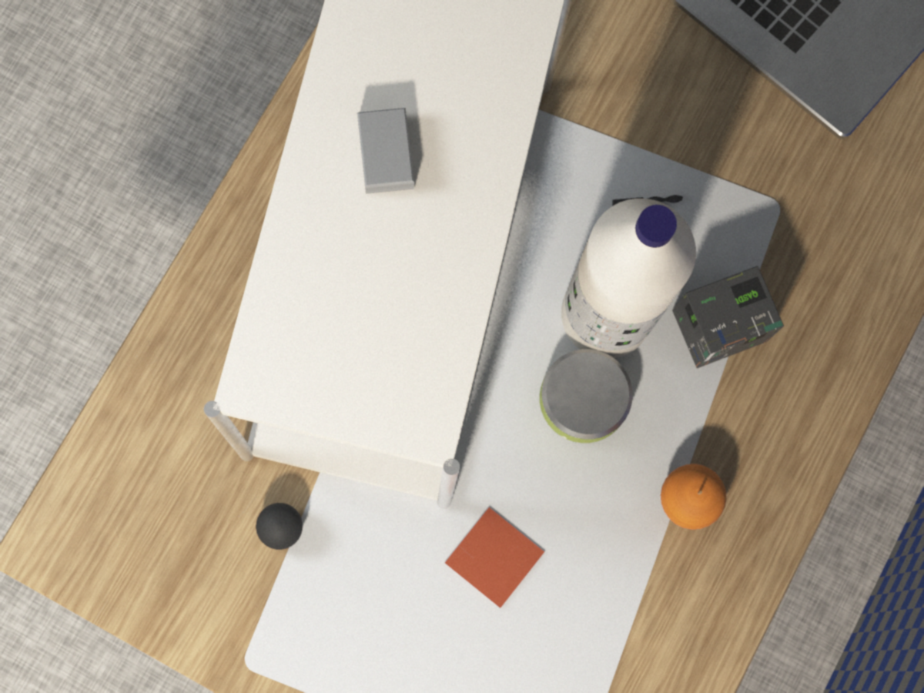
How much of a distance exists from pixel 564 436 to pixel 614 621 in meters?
0.175

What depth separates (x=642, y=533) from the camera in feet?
4.756

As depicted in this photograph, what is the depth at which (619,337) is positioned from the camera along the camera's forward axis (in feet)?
4.552

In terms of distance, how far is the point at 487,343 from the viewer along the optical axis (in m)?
1.481

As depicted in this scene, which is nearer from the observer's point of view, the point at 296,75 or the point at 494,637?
the point at 494,637

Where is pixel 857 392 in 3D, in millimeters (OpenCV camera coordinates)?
(378, 44, 1485)

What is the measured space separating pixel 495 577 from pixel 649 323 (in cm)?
28.0

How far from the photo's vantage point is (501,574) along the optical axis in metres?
1.435

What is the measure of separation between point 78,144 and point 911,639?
130.8cm

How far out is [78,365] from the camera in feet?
7.061

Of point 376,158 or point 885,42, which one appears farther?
point 885,42

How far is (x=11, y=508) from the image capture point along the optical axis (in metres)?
2.110

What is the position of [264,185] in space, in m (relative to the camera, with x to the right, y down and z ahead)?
(-0.192, -0.156, 1.506)

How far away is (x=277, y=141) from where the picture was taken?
151.6 centimetres

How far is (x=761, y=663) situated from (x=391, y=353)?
109.1 centimetres

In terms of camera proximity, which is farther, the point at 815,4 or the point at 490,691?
the point at 815,4

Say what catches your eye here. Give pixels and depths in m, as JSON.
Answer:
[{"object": "box", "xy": [727, 316], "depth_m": 1.419}, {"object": "ball", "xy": [279, 526], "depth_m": 1.397}]

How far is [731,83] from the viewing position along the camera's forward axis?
154.4 cm
